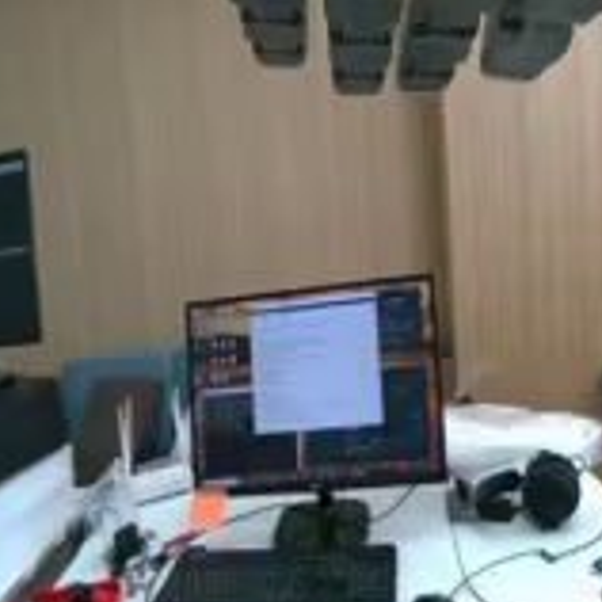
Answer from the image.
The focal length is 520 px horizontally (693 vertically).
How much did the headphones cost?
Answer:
Can't tell from the photo.
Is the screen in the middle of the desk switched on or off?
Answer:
It is switched on, with a pale window showing on it.
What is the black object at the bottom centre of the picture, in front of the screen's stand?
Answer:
A keyboard.
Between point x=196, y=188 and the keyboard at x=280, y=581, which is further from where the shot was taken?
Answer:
Point x=196, y=188 is farther.
